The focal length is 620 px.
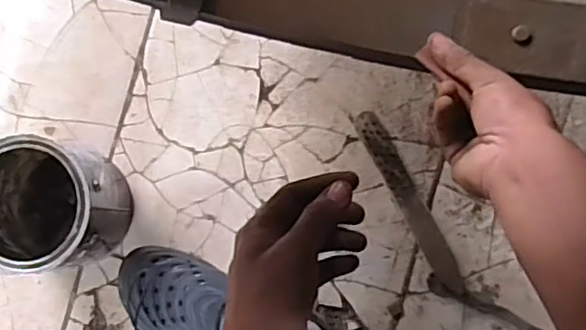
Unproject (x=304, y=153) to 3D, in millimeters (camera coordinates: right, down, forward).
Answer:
(14, -14, 781)

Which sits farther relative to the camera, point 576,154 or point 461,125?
point 461,125

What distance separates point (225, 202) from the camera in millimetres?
773

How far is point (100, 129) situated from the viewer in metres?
0.788

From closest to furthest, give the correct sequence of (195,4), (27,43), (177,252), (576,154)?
(576,154)
(195,4)
(177,252)
(27,43)

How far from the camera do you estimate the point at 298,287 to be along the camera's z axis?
1.220ft

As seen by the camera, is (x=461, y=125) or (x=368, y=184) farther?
(x=368, y=184)

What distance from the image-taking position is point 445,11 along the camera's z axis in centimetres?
52.1

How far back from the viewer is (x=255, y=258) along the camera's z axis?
37.4cm

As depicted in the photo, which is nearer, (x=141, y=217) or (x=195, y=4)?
(x=195, y=4)

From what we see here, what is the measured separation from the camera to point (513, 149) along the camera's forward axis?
43.5 cm

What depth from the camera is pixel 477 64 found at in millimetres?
487

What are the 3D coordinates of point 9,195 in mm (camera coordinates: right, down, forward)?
(-357, 37, 748)

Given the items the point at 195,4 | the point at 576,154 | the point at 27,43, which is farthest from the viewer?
the point at 27,43

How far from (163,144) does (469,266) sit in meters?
0.405

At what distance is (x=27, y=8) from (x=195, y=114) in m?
0.267

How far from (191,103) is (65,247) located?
0.845 ft

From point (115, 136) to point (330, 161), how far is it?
0.280 meters

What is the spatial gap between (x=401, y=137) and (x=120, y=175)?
357 mm

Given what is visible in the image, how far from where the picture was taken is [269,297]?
0.360 metres

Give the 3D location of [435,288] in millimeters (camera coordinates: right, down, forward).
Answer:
(167, 146, 745)

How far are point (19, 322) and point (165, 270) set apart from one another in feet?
0.763

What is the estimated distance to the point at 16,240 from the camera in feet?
2.447
